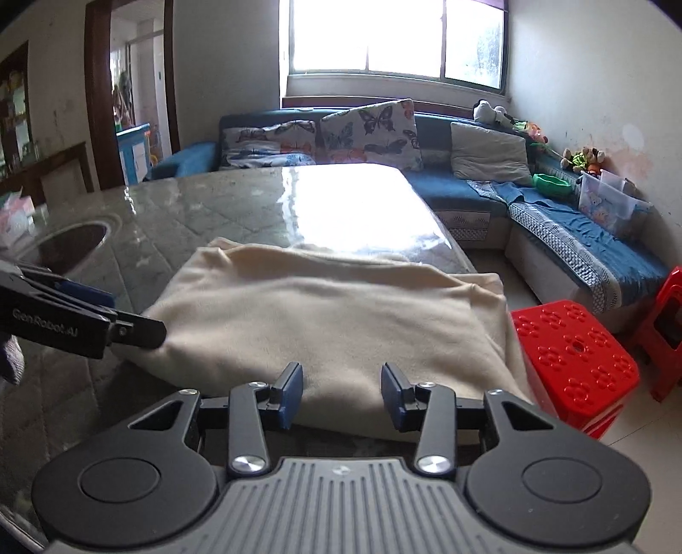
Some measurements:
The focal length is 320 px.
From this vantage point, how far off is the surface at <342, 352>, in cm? Roughly 18.0 centimeters.
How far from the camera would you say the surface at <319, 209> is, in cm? About 41.3 centimeters from the camera.
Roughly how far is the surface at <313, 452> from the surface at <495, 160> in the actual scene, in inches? They're about 87.2 inches apart.
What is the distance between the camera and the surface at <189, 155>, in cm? It's roughly 144.6 centimeters from the lens.
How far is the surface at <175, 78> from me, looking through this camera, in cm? Approximately 162.2 centimeters.
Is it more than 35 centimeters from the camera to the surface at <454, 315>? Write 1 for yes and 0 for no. 0
